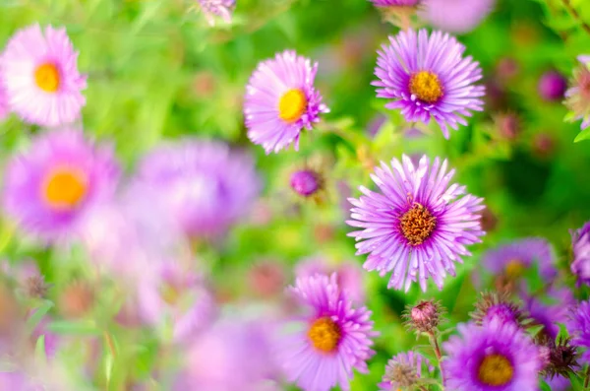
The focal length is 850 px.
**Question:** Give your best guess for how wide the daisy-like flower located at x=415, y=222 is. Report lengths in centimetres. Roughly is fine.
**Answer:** 4 cm or so.

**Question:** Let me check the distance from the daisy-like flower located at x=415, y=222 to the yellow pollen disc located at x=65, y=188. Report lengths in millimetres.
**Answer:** Close to 103 mm.

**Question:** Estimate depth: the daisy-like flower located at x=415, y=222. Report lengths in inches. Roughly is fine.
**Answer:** It's 9 in away.

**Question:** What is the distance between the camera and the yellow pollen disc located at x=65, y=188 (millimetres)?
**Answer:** It's 251 mm away.

